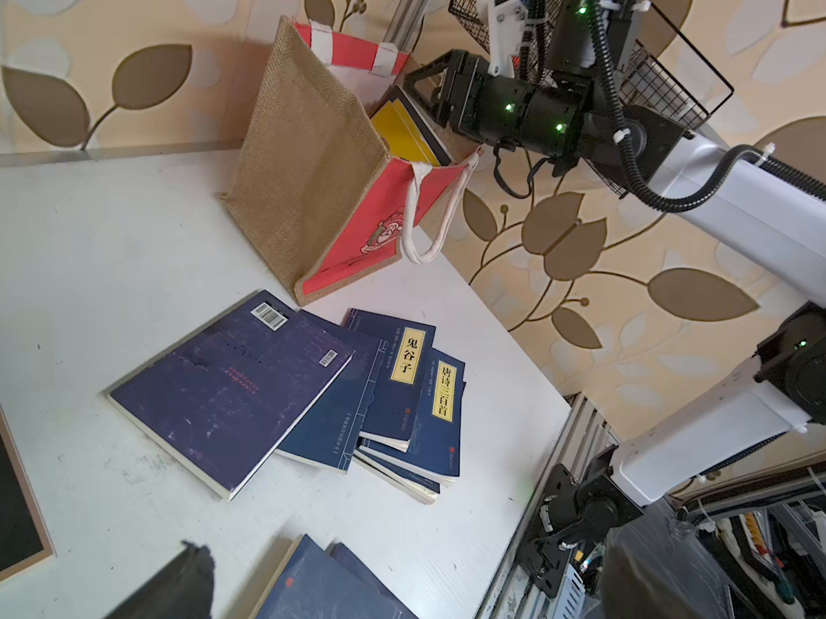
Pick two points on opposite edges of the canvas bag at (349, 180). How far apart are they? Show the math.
Actual span ≈ 35.2 cm
Edges: (311, 300), (392, 48)
Apparent span = √((392 − 311)² + (300 − 48)²) = 265 px
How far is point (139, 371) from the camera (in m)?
0.397
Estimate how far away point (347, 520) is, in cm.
42.9
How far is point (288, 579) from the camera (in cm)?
34.4
